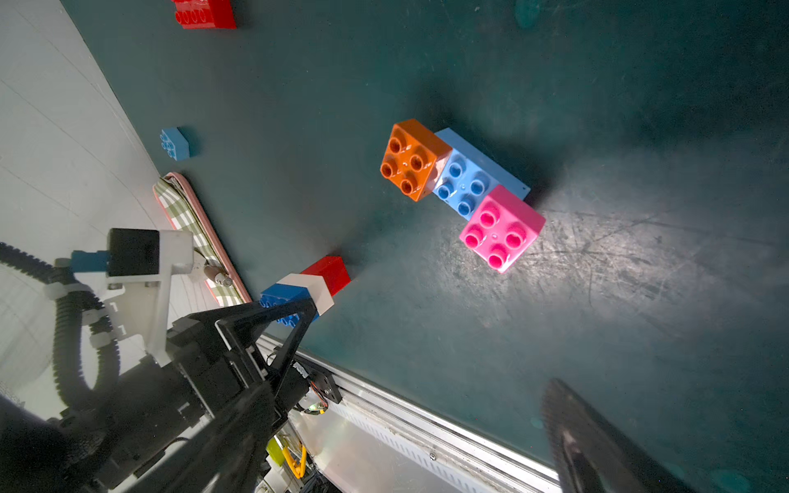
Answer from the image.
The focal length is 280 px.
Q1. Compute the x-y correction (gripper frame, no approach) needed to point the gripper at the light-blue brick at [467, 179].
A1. 4.1 centimetres to the right, 4.5 centimetres up

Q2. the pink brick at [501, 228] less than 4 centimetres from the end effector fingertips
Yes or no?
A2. no

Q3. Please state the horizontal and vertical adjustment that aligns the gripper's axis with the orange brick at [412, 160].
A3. 0.7 centimetres to the right, 5.7 centimetres up

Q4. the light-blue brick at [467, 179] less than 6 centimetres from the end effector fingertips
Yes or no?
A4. no

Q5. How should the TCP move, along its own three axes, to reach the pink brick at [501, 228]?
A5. 5.4 centimetres to the right, 2.9 centimetres up, 7.2 centimetres forward

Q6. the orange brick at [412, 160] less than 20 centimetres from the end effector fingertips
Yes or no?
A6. yes

